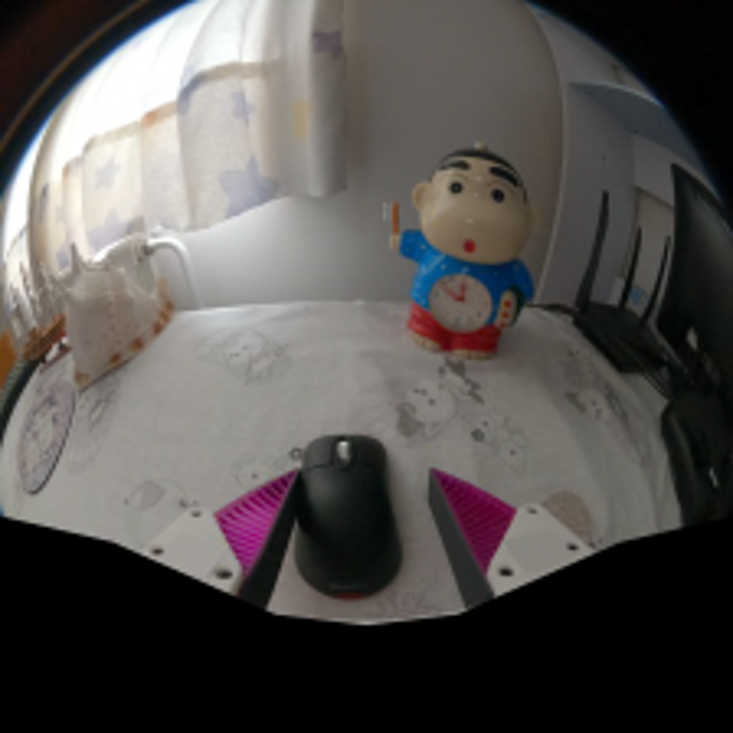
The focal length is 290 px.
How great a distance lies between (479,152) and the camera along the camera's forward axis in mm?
192

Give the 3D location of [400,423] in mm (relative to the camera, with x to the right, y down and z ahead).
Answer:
(29, 50, 242)

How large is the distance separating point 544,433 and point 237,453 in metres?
0.28

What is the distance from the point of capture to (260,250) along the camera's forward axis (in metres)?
0.57

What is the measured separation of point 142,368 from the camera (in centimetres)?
28.4

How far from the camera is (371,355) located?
1.011 feet

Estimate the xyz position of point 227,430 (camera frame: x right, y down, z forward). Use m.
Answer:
(-0.124, 0.058, 0.230)

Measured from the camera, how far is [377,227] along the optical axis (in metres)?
0.55

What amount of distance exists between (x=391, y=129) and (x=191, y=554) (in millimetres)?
620

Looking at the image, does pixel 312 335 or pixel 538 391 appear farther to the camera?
pixel 312 335

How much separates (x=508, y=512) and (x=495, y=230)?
0.20 meters

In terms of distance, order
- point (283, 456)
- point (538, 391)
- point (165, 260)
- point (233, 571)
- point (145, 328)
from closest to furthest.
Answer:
point (233, 571) → point (283, 456) → point (538, 391) → point (145, 328) → point (165, 260)

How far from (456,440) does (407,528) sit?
0.290 ft

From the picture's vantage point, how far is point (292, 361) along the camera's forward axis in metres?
0.30

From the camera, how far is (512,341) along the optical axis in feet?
1.09

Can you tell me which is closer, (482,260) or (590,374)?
(482,260)

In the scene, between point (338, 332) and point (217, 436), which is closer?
point (217, 436)

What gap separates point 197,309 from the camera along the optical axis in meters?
0.61

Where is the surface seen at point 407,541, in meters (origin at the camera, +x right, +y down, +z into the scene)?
(0.028, 0.120, 0.167)

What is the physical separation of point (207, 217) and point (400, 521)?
502mm

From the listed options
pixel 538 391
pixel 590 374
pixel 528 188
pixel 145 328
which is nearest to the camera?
pixel 538 391

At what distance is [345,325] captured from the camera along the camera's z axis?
13.70 inches

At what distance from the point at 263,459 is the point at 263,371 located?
0.11 m
